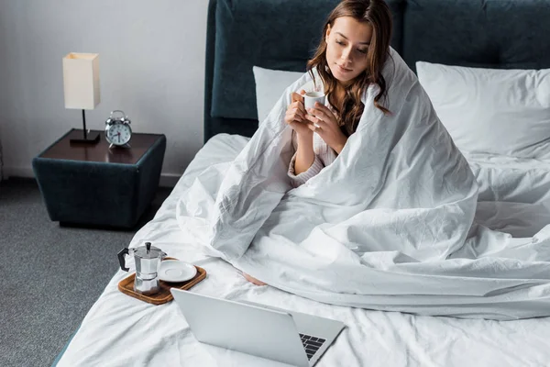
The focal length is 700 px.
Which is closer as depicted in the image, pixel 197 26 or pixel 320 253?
pixel 320 253

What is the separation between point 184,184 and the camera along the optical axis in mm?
2678

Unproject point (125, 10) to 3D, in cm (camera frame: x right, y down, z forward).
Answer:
(-74, -85, 347)

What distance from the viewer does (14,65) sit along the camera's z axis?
3.62 metres

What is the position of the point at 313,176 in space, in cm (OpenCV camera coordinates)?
(12, -2, 216)

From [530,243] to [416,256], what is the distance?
0.31 m

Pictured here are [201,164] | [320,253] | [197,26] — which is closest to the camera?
[320,253]

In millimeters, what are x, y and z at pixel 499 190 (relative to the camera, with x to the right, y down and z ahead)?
(787, 24, 2463)

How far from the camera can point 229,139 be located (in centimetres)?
321

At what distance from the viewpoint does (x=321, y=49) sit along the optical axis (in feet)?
6.98

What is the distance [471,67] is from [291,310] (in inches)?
71.2

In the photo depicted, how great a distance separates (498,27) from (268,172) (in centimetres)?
152

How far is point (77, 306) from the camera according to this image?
262 centimetres

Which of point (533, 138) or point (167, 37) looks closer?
point (533, 138)

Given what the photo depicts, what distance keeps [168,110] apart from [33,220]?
87 centimetres

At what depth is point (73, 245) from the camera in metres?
3.09

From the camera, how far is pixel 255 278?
76.8 inches

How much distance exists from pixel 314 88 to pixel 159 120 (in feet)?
5.31

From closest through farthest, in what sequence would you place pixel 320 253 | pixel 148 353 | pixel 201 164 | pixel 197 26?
1. pixel 148 353
2. pixel 320 253
3. pixel 201 164
4. pixel 197 26

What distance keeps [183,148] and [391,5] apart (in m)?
1.30

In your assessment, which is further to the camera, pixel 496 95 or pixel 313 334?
pixel 496 95

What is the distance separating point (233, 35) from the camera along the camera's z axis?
10.5ft

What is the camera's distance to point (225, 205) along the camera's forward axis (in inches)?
81.1
